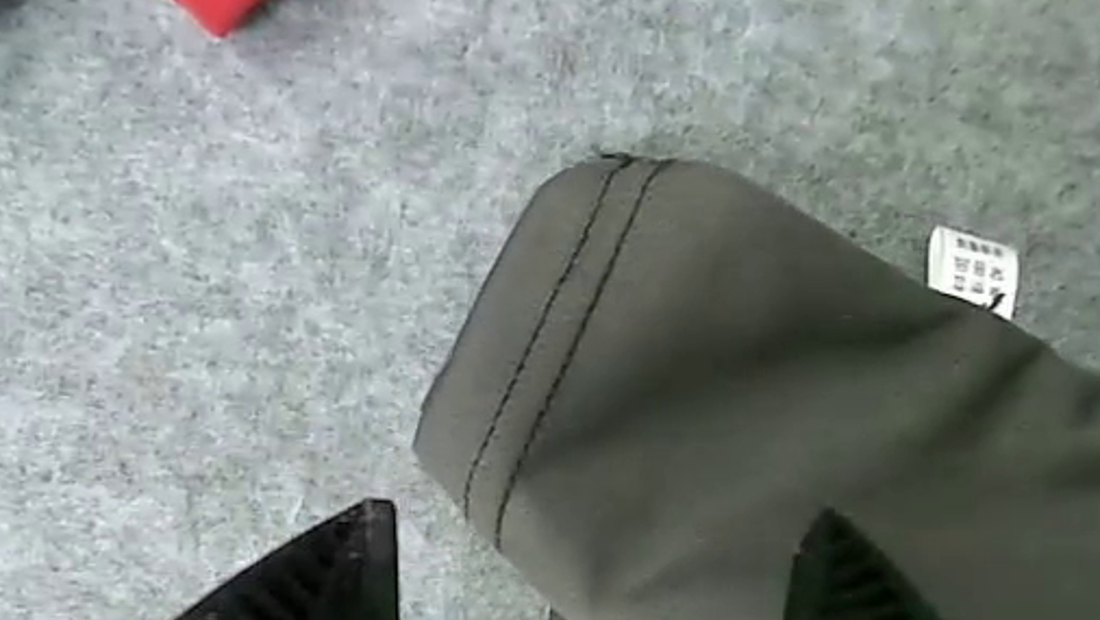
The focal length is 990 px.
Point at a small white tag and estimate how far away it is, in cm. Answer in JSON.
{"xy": [966, 266], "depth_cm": 16.6}
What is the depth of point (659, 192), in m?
0.163
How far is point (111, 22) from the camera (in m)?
0.168
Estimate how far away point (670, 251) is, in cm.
16.2
